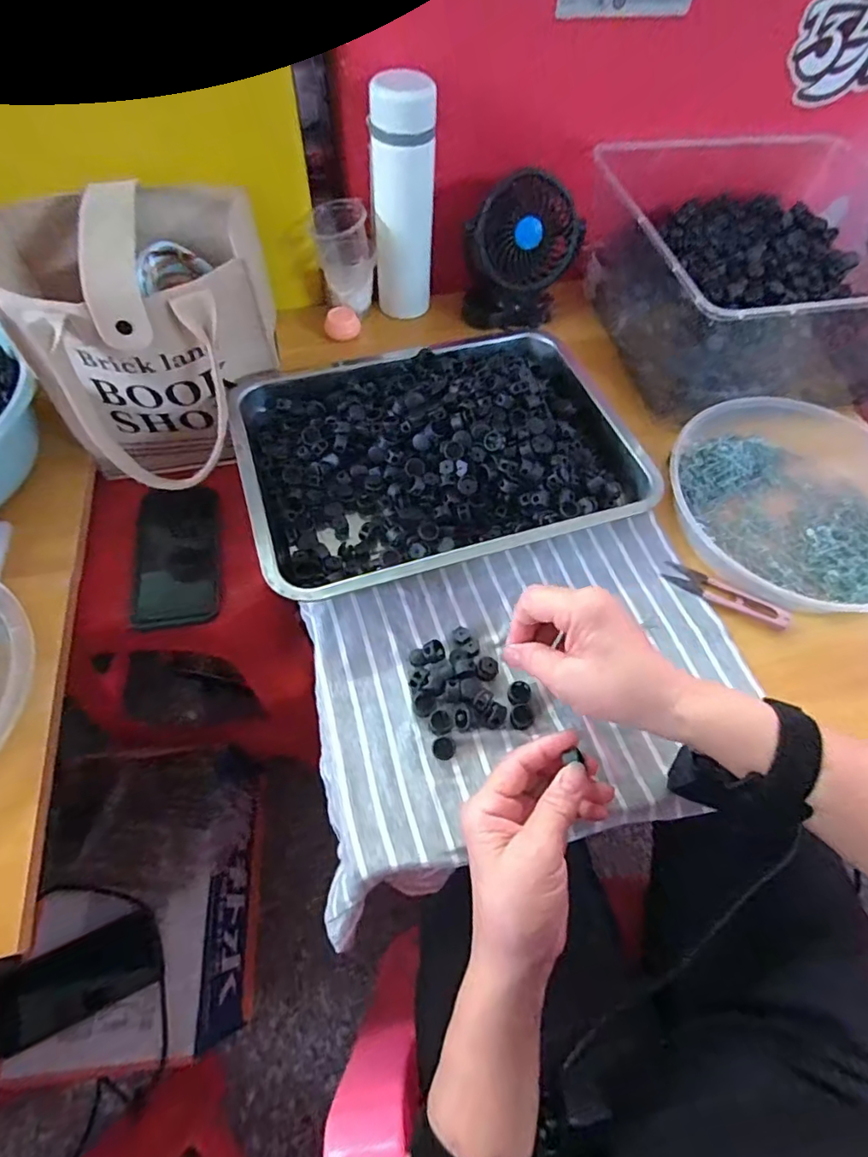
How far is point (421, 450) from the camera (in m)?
0.480
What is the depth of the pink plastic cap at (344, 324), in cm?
61.6
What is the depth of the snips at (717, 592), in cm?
46.4
